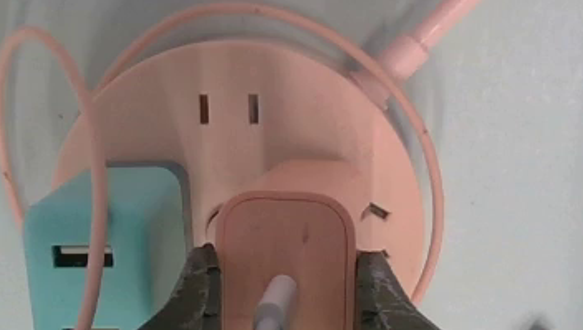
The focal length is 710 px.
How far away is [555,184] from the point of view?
8.16 inches

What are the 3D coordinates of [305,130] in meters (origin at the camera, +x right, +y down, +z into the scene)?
(0.004, -0.009, 0.181)

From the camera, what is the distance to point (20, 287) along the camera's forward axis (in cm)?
22.7

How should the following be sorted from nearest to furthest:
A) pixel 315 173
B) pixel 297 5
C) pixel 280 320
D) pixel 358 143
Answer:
1. pixel 280 320
2. pixel 315 173
3. pixel 358 143
4. pixel 297 5

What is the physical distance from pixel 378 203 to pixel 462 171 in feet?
0.128

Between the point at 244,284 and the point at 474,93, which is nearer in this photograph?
the point at 244,284

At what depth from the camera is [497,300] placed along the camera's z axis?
0.708 ft

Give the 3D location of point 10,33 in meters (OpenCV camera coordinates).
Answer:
(-0.082, -0.038, 0.210)

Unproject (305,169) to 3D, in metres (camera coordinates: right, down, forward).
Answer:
(0.003, 0.001, 0.166)

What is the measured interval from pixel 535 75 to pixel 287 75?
7.4 centimetres

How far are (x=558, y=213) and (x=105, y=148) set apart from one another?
0.131 metres

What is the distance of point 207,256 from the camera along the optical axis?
5.51 inches

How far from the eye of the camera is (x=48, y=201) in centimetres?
14.7

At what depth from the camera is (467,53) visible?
0.202 meters

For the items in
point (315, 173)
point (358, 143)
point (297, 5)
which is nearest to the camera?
point (315, 173)

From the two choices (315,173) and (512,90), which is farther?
(512,90)

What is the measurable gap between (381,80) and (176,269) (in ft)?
0.247

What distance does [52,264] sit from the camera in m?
0.145

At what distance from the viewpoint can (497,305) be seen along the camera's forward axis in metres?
0.216

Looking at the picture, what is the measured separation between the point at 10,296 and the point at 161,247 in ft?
0.303

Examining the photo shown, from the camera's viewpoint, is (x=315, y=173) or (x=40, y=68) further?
(x=40, y=68)

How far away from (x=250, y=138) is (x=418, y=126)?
0.169ft

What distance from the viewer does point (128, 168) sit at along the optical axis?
173 millimetres
